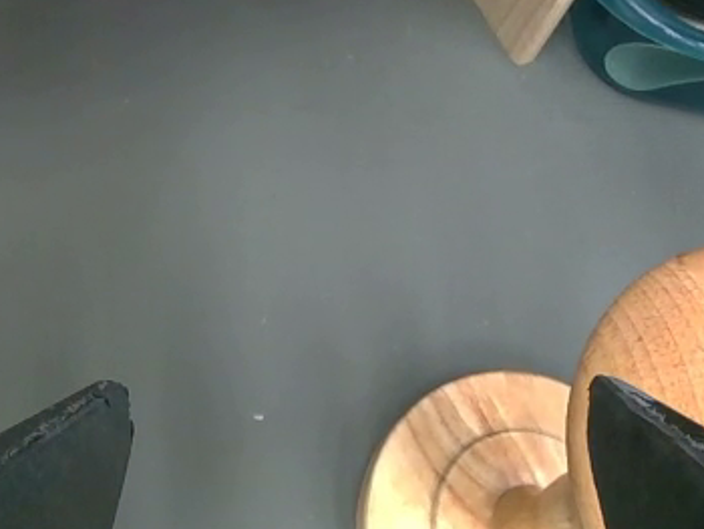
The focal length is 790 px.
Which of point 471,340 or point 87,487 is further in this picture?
point 471,340

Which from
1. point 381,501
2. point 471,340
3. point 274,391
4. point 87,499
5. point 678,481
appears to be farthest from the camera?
point 471,340

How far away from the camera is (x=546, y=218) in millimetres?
462

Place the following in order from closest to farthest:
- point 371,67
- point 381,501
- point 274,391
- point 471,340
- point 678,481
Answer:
point 678,481 → point 381,501 → point 274,391 → point 471,340 → point 371,67

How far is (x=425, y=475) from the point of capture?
1.194ft

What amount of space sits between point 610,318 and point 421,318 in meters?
0.219

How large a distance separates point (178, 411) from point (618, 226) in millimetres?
277

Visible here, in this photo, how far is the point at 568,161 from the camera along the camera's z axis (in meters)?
0.481

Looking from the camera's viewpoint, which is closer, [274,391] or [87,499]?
[87,499]

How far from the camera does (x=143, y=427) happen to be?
37.0 centimetres

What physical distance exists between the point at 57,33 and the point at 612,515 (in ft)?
1.364

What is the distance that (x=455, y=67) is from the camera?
49.2 centimetres

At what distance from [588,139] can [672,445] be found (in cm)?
41.0

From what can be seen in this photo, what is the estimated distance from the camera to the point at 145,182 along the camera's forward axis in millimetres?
421

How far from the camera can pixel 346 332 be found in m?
0.409

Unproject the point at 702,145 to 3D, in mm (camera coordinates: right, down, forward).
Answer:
(226, -76, 507)

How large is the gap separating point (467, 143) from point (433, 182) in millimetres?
36

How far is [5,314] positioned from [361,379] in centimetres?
17.8

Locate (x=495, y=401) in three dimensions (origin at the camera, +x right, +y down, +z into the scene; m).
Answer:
(0.071, 0.068, 0.385)

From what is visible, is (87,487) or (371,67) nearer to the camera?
(87,487)

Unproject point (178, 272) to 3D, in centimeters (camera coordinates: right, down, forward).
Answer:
(-8.9, 0.4, 40.4)

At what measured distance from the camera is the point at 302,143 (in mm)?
449

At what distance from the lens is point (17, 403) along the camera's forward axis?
363 mm
